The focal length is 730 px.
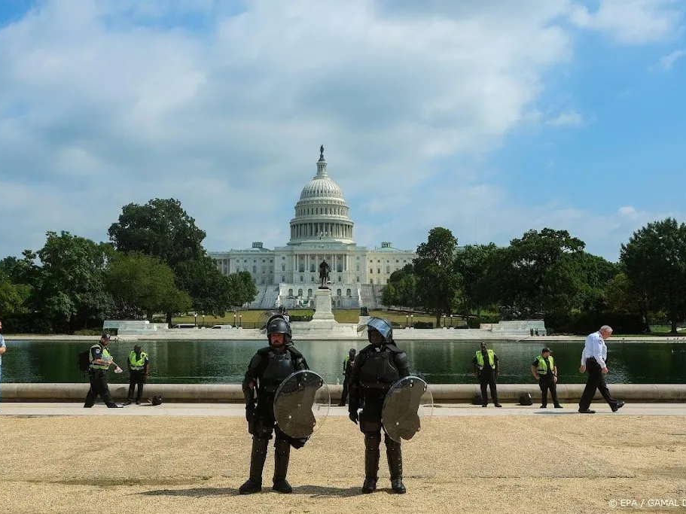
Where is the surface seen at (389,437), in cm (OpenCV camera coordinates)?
(47, 183, 743)

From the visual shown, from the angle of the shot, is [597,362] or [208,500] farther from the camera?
[597,362]

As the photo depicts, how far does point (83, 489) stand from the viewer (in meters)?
7.46

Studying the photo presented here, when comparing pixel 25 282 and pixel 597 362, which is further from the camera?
pixel 25 282

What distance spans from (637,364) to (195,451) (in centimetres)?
2349

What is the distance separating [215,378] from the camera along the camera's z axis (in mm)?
22858

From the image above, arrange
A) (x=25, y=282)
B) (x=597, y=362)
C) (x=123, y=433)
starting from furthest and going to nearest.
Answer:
(x=25, y=282)
(x=597, y=362)
(x=123, y=433)

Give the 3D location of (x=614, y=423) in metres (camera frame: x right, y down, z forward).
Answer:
(4.39, 2.70, 11.98)

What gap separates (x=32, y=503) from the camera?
6.85 m

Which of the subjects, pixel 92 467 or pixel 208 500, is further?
pixel 92 467

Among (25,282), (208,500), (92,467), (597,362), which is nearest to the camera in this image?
(208,500)

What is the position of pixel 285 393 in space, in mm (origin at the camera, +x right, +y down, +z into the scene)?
(-569, 1361, 7271)

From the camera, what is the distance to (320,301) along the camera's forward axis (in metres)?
59.3

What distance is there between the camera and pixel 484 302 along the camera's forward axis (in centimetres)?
6980

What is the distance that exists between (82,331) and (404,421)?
5459 cm

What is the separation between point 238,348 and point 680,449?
107ft

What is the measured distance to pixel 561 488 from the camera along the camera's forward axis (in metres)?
7.57

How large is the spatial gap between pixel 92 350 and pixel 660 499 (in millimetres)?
10393

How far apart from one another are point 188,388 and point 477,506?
32.0 ft

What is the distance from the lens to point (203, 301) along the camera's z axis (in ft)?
237

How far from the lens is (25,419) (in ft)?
40.2

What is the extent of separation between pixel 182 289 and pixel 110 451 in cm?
6389

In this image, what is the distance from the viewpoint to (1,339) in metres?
13.6
